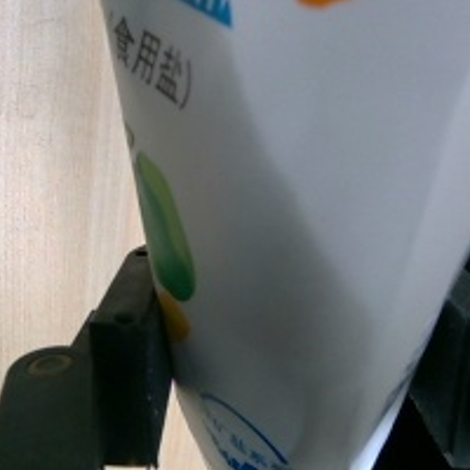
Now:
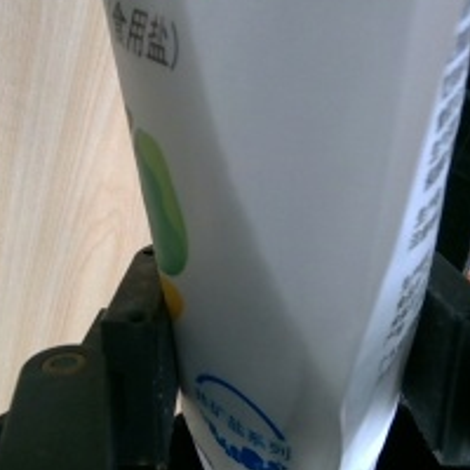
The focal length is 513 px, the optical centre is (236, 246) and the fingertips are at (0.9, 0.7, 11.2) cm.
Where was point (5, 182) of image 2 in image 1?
[84, 213]
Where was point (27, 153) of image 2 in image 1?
[101, 182]
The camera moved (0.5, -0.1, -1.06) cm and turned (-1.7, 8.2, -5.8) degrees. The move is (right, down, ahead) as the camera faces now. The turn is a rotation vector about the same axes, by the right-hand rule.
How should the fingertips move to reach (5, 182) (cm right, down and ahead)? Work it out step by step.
Match in image 1: (84, 213)
Lens distortion: small
Corrected for the turn = (84, 213) rotated by (1.7, -8.2, 5.8) degrees = (5, 175)
Shift in y = 175 - 182 = -7 px, too small to triangulate
Estimated depth: about 21.6 cm
Right of the camera = (x - centre x) * depth / focal length = (5 - 236) * 21.6 / 513 = -9.7 cm
Down from the camera = (y - centre y) * depth / focal length = (182 - 246) * 21.6 / 513 = -2.7 cm
Offset = (right, down, depth) - fingertips = (-9.7, -2.7, 21.6) - (0.9, 0.7, 11.2) = (-10.6, -3.4, 10.4) cm
Would the fingertips close on that exact spot? no
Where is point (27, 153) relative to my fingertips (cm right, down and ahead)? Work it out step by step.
Match in image 1: (101, 182)
Lens distortion: small
Corrected for the turn = (101, 182) rotated by (1.7, -8.2, 5.8) degrees = (27, 145)
Shift in y = 145 - 153 = -8 px, too small to triangulate
Estimated depth: about 21.8 cm
Right of the camera = (x - centre x) * depth / focal length = (27 - 236) * 21.8 / 513 = -8.9 cm
Down from the camera = (y - centre y) * depth / focal length = (153 - 246) * 21.8 / 513 = -4.0 cm
Offset = (right, down, depth) - fingertips = (-8.9, -4.0, 21.8) - (0.9, 0.7, 11.2) = (-9.8, -4.7, 10.6) cm
Would the fingertips close on that exact spot? no
